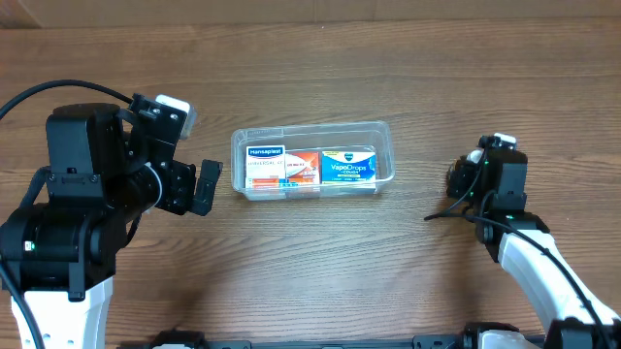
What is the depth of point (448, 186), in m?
0.800
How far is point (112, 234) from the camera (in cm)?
37.6
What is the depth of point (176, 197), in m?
0.516
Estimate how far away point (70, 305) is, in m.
0.346
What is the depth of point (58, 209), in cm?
36.0
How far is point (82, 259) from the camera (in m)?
0.344
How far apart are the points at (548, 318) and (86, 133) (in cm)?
50.8
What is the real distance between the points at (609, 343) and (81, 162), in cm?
54.2
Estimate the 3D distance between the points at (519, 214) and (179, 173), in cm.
47.7
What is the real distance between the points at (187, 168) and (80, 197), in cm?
12.8
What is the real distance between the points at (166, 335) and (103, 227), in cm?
39.6
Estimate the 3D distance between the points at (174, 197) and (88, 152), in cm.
14.7
